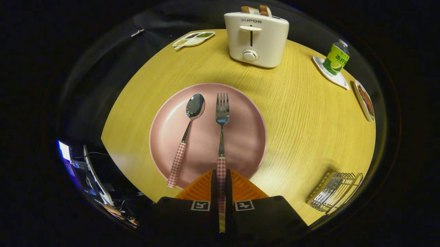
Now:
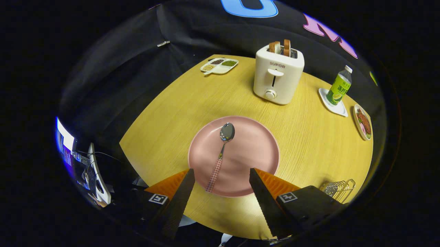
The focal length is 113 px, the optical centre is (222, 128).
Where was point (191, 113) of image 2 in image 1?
[158, 90]
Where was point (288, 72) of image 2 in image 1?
[268, 28]
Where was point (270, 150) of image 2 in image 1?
[254, 126]
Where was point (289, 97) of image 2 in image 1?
[276, 59]
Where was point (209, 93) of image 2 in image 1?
[178, 66]
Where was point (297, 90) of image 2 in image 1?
[286, 55]
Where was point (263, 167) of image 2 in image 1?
[245, 150]
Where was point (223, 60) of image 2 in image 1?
[199, 33]
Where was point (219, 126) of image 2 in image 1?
[184, 99]
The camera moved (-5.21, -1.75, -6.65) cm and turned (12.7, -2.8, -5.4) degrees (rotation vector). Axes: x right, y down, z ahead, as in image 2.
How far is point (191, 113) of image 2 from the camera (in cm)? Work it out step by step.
Match in image 1: (158, 90)
Lens distortion: too large to triangulate
Estimated depth ~ 35.1 cm
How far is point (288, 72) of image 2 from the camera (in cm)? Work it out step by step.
Match in image 1: (268, 28)
Lens distortion: too large to triangulate
Estimated depth ~ 19.8 cm
